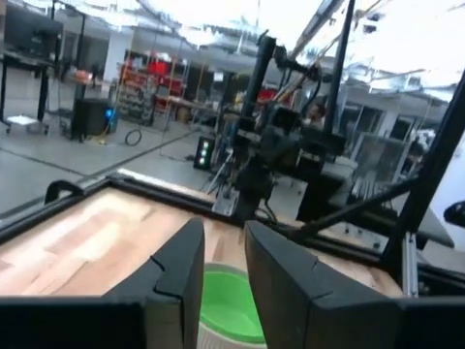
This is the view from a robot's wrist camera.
the green bowl seen at (229,305) lateral side ... right
camera range to the green bowl seen at (229,305) (metres) ... 0.447
